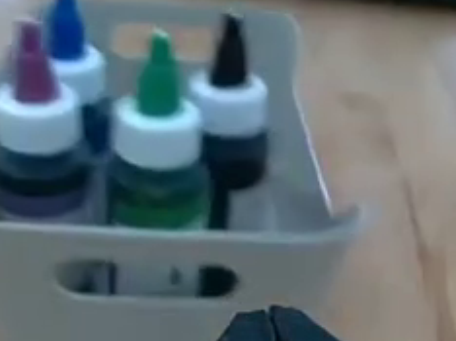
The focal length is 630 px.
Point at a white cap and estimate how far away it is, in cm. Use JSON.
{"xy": [156, 141], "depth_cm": 20.5}
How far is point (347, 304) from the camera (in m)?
0.286
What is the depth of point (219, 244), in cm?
19.5
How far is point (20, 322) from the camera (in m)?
0.218
